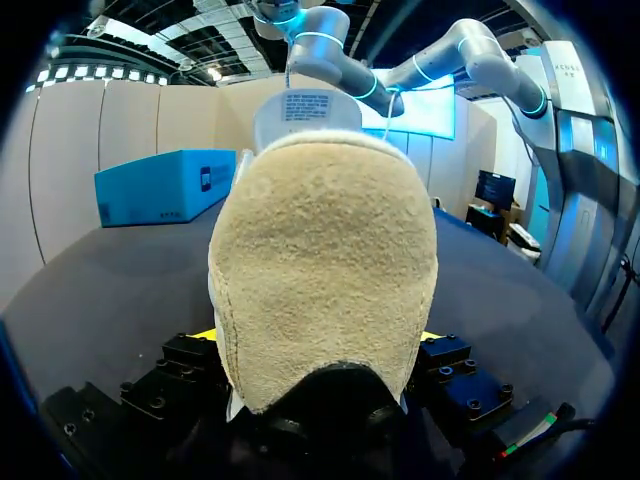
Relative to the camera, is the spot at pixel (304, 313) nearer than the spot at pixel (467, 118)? yes
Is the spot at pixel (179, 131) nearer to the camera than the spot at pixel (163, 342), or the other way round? the spot at pixel (163, 342)
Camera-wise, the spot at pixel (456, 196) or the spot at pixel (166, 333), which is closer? the spot at pixel (166, 333)
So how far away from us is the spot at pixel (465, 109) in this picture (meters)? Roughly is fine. 1.6 m
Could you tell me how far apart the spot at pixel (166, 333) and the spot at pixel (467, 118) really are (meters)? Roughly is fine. 2.9 m
